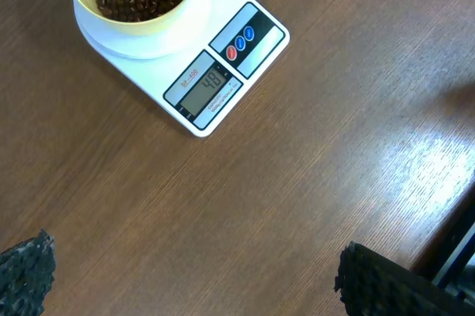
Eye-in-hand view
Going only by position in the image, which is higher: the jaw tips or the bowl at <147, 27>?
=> the bowl at <147, 27>
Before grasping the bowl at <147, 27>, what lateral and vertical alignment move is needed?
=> 5 cm left, 5 cm up
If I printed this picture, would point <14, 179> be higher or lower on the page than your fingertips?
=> higher
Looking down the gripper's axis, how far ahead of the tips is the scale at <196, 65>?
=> 25 cm
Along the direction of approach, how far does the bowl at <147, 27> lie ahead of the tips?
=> 22 cm
